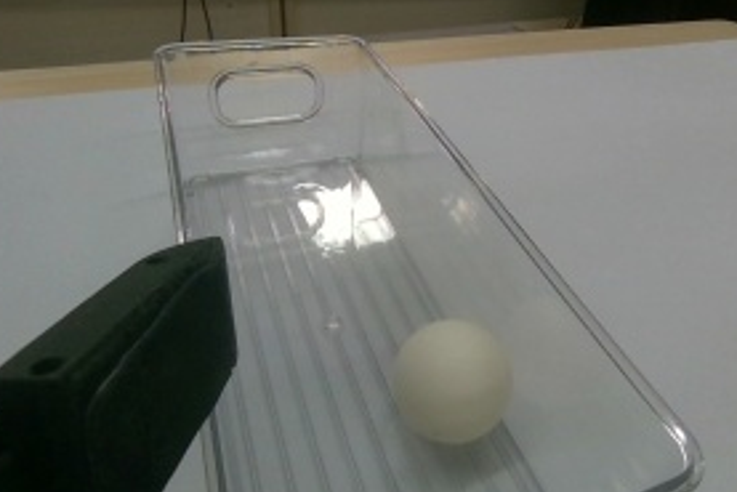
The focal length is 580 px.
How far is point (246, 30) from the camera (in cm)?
146.7
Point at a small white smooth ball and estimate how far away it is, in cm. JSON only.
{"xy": [453, 376], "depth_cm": 18.2}
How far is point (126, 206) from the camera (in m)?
0.281
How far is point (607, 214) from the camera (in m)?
0.319
